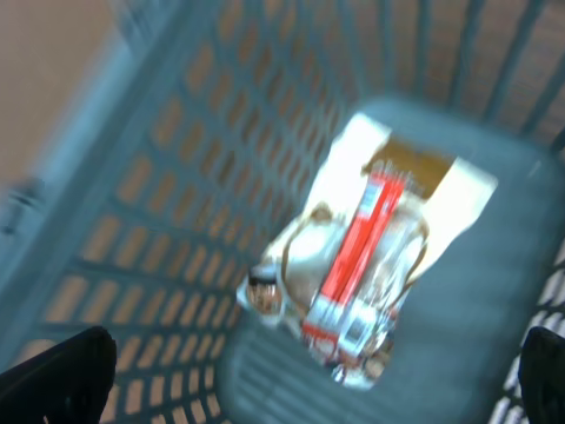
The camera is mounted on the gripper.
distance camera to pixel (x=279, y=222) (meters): 0.37
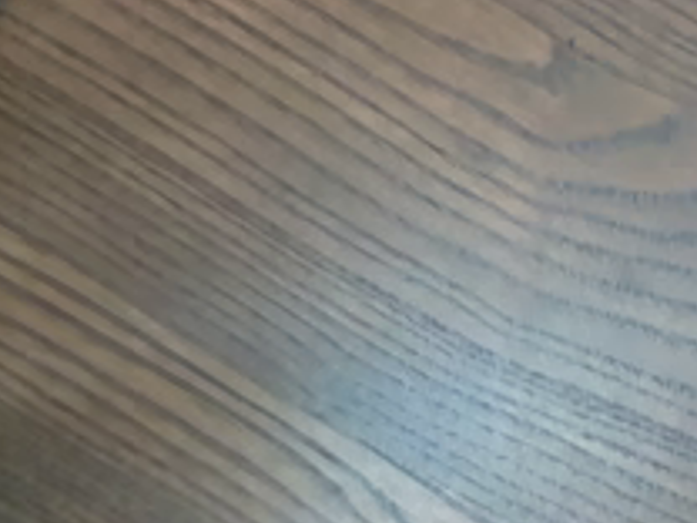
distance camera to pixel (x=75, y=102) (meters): 0.30
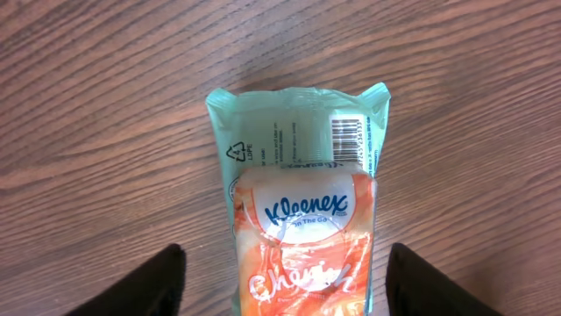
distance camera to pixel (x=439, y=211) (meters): 0.26
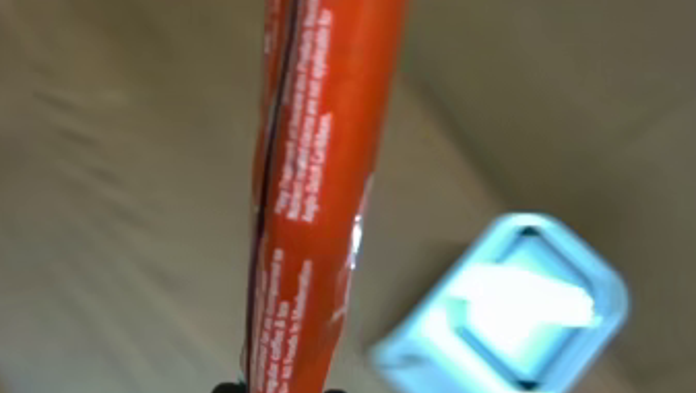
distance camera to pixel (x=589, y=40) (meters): 0.43
